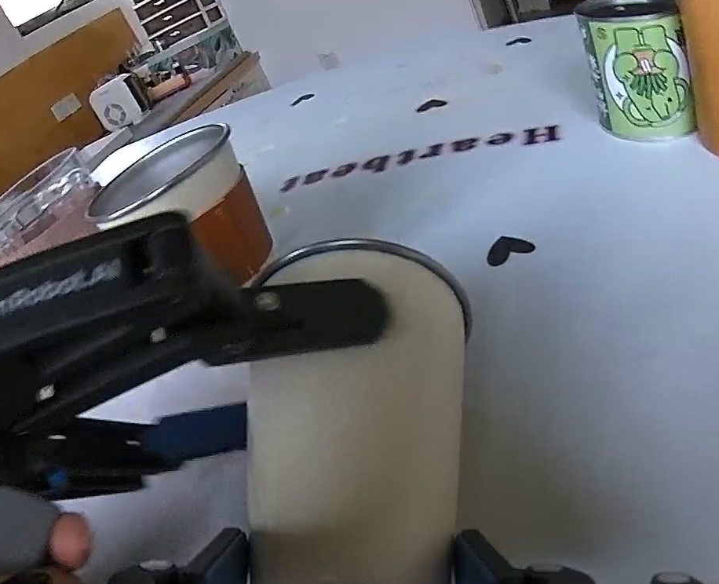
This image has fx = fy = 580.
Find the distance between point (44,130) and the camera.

2229 mm

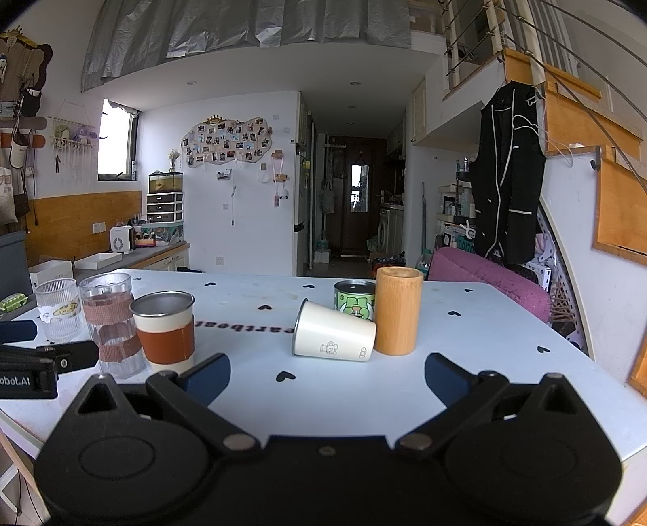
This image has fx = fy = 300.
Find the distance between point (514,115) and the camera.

763 mm

